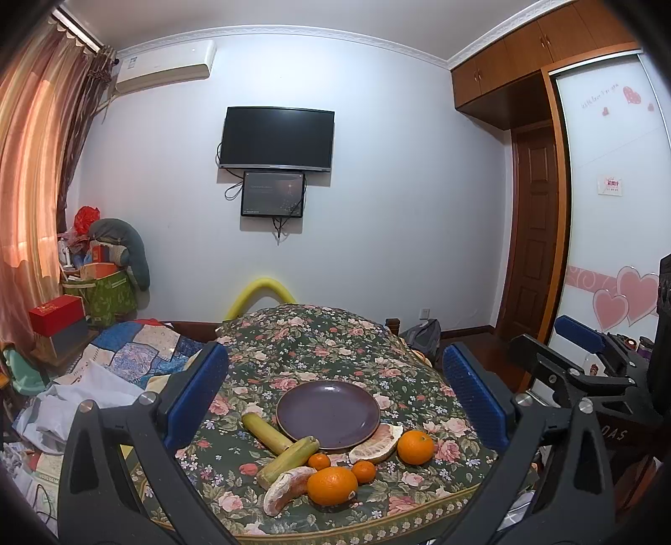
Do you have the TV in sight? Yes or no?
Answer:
yes
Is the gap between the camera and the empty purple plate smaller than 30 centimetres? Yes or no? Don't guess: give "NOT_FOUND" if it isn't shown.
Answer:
no
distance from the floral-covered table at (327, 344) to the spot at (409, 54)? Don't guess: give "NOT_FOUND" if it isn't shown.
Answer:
230 centimetres
